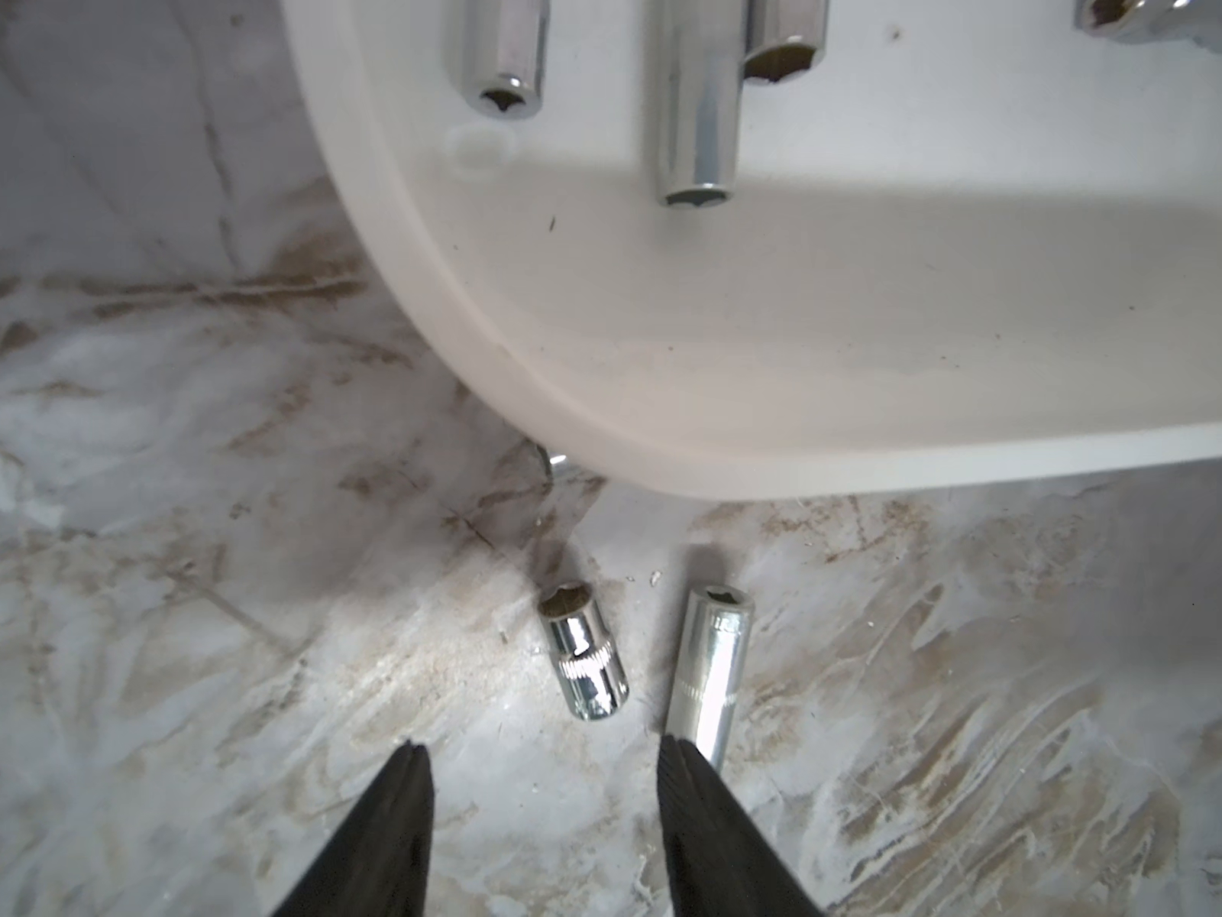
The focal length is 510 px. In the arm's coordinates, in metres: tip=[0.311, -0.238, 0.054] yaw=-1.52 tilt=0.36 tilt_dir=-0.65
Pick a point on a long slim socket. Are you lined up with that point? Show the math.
Long slim socket: at (702, 55)
Spot straight below the gripper: (511, 651)
Offset right in the image ≈ 0.038 m
Offset up in the image ≈ 0.126 m
Image right, in the arm's axes = (cos(yaw), sin(yaw)) = (cos(-1.52), sin(-1.52)) = (0.051, -0.999)
Image up, in the arm's axes = (-sin(yaw), cos(yaw)) = (0.999, 0.051)
Move = offset right × image right + offset up × image up = 0.038 × (0.051, -0.999) + 0.126 × (0.999, 0.051) = (0.128, -0.032) m
New position = tip + move = (0.311, -0.238) + (0.128, -0.032) = (0.439, -0.270) m
Length of the move = √(0.128² + (-0.032)²) = 0.132 m
Lined up (within 0.02 m)? 0.132 ≥ 0.02, so no
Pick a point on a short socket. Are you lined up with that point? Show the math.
Short socket: at (584, 654)
Spot straight below the gripper: (511, 651)
Offset right in the image ≈ 0.015 m
Offset up in the image ≈ 0.006 m
Image right, in the arm's axes = (cos(yaw), sin(yaw)) = (cos(-1.52), sin(-1.52)) = (0.051, -0.999)
Image up, in the arm's axes = (-sin(yaw), cos(yaw)) = (0.999, 0.051)
Move = offset right × image right + offset up × image up = 0.015 × (0.051, -0.999) + 0.006 × (0.999, 0.051) = (0.007, -0.015) m
New position = tip + move = (0.311, -0.238) + (0.007, -0.015) = (0.318, -0.253) m
Length of the move = √(0.007² + (-0.015)²) = 0.017 m
Lined up (within 0.02 m)? 0.017 < 0.02, so yes
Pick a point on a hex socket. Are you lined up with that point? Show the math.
Hex socket: at (722, 609)
Spot straight below the gripper: (511, 651)
Offset right in the image ≈ 0.052 m
Offset up in the image ≈ 0.012 m
Image right, in the arm's axes = (cos(yaw), sin(yaw)) = (cos(-1.52), sin(-1.52)) = (0.051, -0.999)
Image up, in the arm's axes = (-sin(yaw), cos(yaw)) = (0.999, 0.051)
Move = offset right × image right + offset up × image up = 0.052 × (0.051, -0.999) + 0.012 × (0.999, 0.051) = (0.015, -0.051) m
New position = tip + move = (0.311, -0.238) + (0.015, -0.051) = (0.326, -0.289) m
Length of the move = √(0.015² + (-0.051)²) = 0.053 m
Lined up (within 0.02 m)? 0.053 ≥ 0.02, so no
